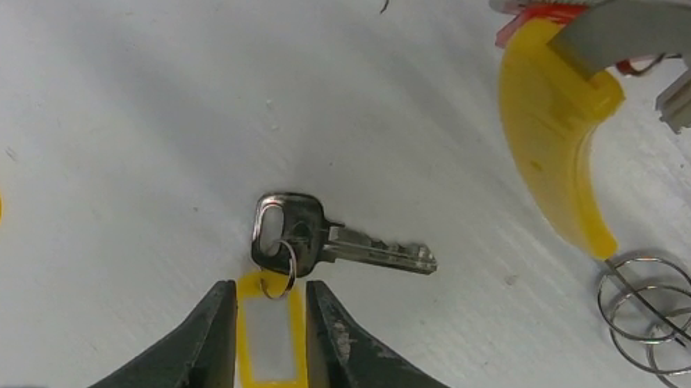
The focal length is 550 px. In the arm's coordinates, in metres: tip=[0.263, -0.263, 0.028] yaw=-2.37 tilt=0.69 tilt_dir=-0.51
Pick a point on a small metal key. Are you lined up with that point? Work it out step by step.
Small metal key: at (341, 238)
Spot straight below the gripper: (276, 279)
Gap right in the image ≈ 0.018 m
Gap up in the image ≈ 0.013 m
Image right, in the arm's axes = (cos(yaw), sin(yaw)) = (cos(-2.37), sin(-2.37)) = (-0.717, -0.697)
Image up, in the arm's axes = (-sin(yaw), cos(yaw)) = (0.697, -0.717)
Move = gap right × image right + gap up × image up = 0.018 × (-0.717, -0.697) + 0.013 × (0.697, -0.717) = (-0.004, -0.022) m
New position = tip + move = (0.263, -0.263) + (-0.004, -0.022) = (0.259, -0.285) m
Distance to move = √((-0.004)² + (-0.022)²) = 0.022 m
Lined up (within 0.02 m)? 0.022 ≥ 0.02, so no
